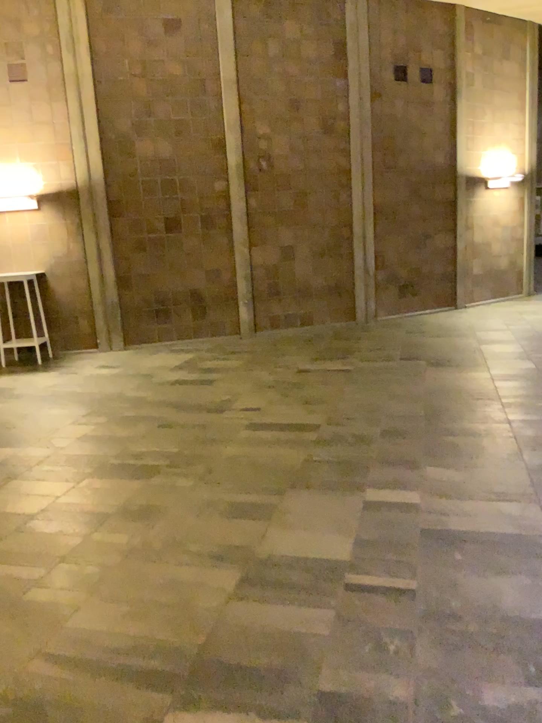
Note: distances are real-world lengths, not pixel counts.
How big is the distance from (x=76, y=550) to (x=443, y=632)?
176 cm

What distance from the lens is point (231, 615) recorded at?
2.38 meters

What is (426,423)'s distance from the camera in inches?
178

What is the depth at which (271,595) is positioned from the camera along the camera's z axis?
8.18 feet

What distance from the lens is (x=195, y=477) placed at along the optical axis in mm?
3826

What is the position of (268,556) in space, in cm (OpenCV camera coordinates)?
(-1, 94, 280)

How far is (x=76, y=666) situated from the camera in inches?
84.2

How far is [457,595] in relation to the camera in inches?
95.1

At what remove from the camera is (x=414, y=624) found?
2262 millimetres

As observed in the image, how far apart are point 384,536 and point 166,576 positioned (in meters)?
1.05

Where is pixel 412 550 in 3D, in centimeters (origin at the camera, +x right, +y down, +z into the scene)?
(66, 91, 277)

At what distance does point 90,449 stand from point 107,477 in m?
0.64

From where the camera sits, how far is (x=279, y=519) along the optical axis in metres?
3.16

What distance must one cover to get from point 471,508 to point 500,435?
120 centimetres

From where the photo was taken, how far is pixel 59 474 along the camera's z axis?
158 inches

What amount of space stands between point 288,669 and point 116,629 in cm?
71

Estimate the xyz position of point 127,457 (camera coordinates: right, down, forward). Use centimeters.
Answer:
(-101, 74, 425)
